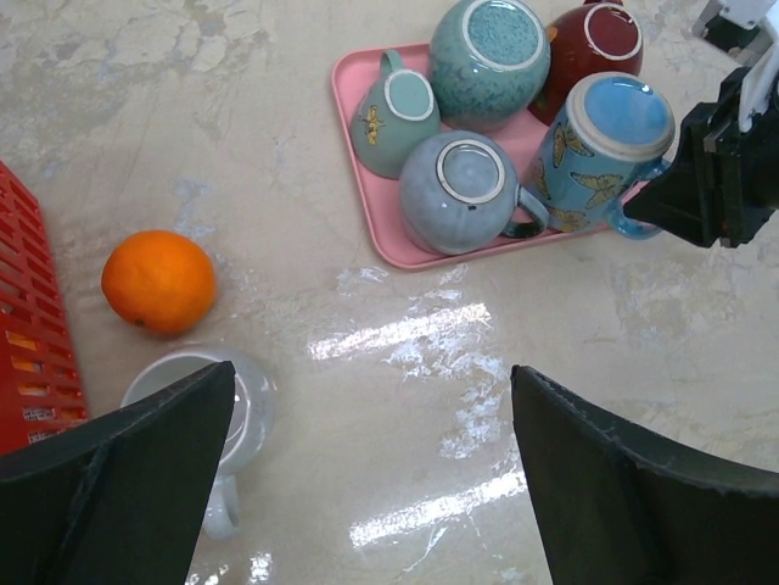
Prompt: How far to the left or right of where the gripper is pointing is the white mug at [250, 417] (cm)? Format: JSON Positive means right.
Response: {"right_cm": -8.5}

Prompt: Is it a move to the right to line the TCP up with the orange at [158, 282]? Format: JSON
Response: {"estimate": false}

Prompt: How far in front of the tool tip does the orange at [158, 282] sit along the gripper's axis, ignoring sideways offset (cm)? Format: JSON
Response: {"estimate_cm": 14.2}

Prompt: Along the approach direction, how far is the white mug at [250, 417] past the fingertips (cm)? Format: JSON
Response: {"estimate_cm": 6.3}

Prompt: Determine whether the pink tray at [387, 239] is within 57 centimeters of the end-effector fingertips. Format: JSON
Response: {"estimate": true}

